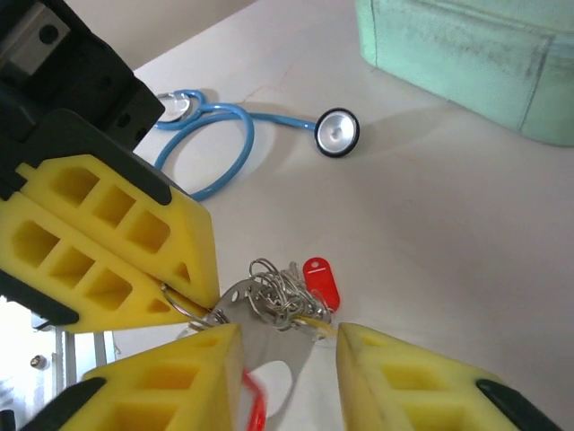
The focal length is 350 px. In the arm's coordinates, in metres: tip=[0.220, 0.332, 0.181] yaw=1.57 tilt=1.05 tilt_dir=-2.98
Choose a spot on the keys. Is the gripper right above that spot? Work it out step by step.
Keys: at (280, 294)
Spot straight below the gripper: (358, 398)
Gap right in the picture ≈ -0.011 m
Gap up in the picture ≈ 0.023 m
Picture right, in the arm's axes = (cos(yaw), sin(yaw)) = (cos(1.57), sin(1.57)) = (0.001, 1.000)
Picture up, in the arm's axes = (-sin(yaw), cos(yaw)) = (-1.000, 0.001)
Move = gap right · picture right + gap up · picture up = -0.011 · (0.001, 1.000) + 0.023 · (-1.000, 0.001) = (-0.023, -0.011) m
Target = tip + move = (0.220, 0.332) + (-0.023, -0.011) = (0.197, 0.321) m
Distance to move = √((-0.023)² + (-0.011)²) = 0.025 m
Lined up (within 0.02 m)? 0.025 ≥ 0.02, so no
